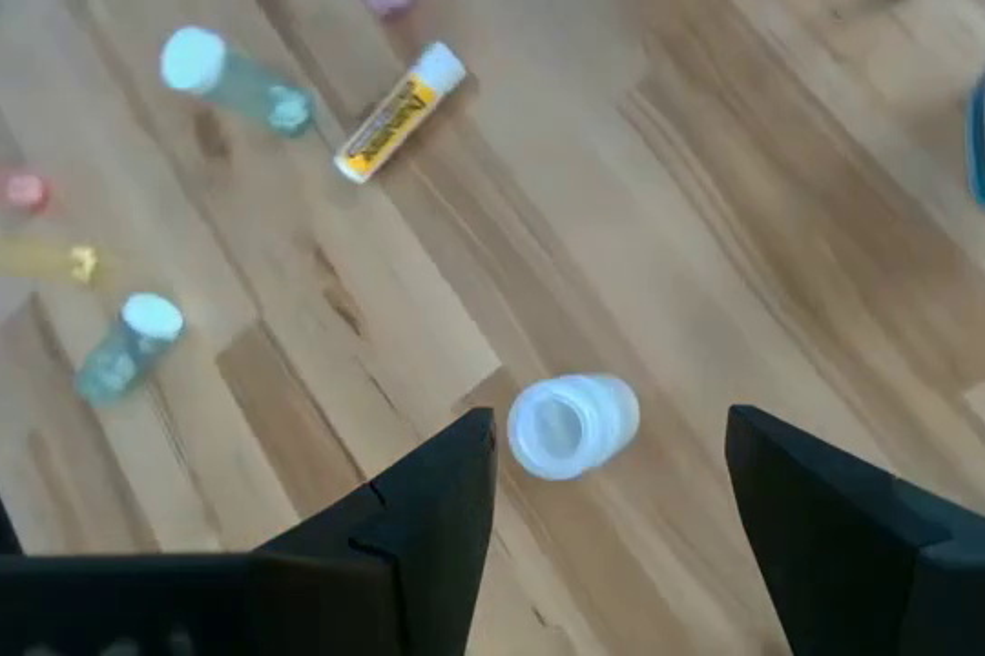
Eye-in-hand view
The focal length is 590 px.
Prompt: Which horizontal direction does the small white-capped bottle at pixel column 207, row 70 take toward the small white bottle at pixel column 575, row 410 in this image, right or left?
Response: Right.

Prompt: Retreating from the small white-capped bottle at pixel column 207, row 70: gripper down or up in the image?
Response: Down.

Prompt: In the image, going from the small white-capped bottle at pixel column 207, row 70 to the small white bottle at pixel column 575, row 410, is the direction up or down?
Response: Down.

